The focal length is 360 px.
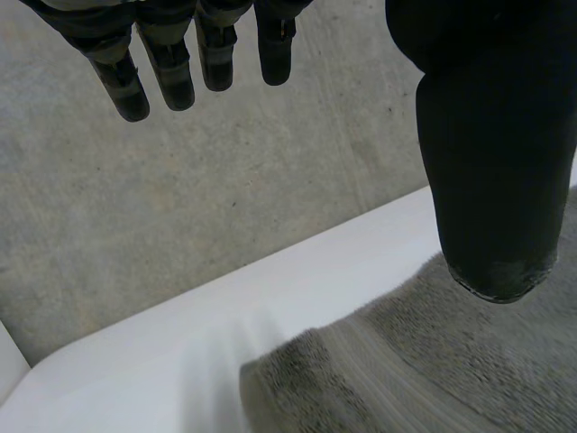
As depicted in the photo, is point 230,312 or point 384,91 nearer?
point 230,312

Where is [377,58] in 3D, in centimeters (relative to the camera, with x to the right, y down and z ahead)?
(14.7, -27.1, 59.0)

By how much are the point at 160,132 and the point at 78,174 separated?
127 mm

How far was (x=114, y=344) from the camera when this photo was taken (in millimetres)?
455

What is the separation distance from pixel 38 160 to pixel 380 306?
47.9 centimetres

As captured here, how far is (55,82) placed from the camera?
18.48 inches

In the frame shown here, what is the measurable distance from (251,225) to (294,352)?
30.6cm

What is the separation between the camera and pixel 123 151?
505mm

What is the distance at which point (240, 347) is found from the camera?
1.082ft

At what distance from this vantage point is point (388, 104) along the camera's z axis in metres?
0.609

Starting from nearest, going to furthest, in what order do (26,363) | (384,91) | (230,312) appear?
(230,312) < (26,363) < (384,91)

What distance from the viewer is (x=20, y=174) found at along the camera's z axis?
474 millimetres

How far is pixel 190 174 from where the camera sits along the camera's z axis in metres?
0.537

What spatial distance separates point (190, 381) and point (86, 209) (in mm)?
324

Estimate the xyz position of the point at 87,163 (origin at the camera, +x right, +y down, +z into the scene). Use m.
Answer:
(-0.284, -0.079, 0.495)

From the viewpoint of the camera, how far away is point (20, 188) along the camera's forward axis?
47.7 centimetres

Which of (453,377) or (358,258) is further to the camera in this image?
(358,258)

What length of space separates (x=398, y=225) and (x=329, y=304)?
0.673 ft

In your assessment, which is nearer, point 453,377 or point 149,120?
point 453,377

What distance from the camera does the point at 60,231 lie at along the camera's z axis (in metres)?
0.499

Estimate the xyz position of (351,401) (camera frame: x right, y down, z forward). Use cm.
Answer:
(3.9, 11.6, 22.3)

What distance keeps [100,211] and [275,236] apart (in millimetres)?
265

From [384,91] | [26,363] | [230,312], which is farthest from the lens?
[384,91]
